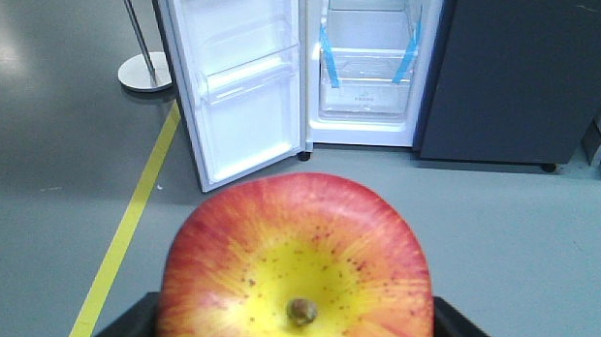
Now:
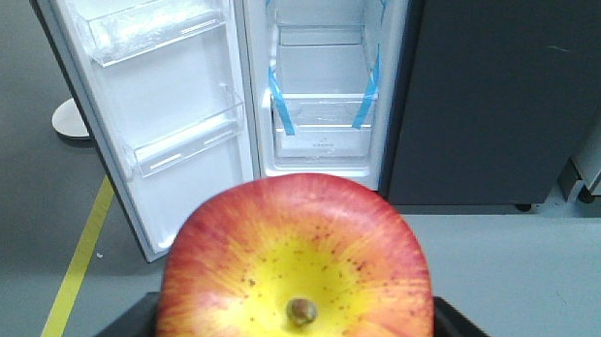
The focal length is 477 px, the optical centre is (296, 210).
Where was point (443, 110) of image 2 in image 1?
[478, 65]
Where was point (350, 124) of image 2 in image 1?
[391, 79]
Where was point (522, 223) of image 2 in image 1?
[547, 182]
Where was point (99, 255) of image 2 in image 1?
[159, 187]
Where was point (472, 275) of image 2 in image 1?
[495, 222]
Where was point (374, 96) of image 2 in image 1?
[415, 53]
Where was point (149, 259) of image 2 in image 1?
[205, 189]
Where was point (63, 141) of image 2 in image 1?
[127, 93]
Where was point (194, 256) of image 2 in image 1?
moved
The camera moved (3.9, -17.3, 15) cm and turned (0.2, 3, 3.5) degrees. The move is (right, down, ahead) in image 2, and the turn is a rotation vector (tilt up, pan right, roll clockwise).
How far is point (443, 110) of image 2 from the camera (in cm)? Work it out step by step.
Same point in image 1: (478, 65)
Lens distortion: small
Corrected for the turn = (478, 65) rotated by (-0.2, -3, -3.5) degrees = (441, 59)
Disparity in y = 59 - 110 = -51 px
Pixels from centre = 59 - 210 = -151 px
Depth = (focal length × move down - pixels from centre × move ahead) / disparity = (477 × (-17.3) - (-151) × 15) / (-51) = (-8252.1 - (-2265)) / (-51) = -5987.1 / (-51) = 117.4 cm
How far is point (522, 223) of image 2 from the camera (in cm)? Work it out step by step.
Same point in image 1: (547, 182)
Lens distortion: small
Corrected for the turn = (547, 182) rotated by (-0.2, -3, -3.5) degrees = (514, 170)
Disparity in y = 170 - 223 = -53 px
Pixels from centre = 170 - 210 = -40 px
Depth = (focal length × move down - pixels from centre × move ahead) / disparity = (477 × (-17.3) - (-40) × 15) / (-53) = (-8252.1 - (-600)) / (-53) = -7652.1 / (-53) = 144.4 cm
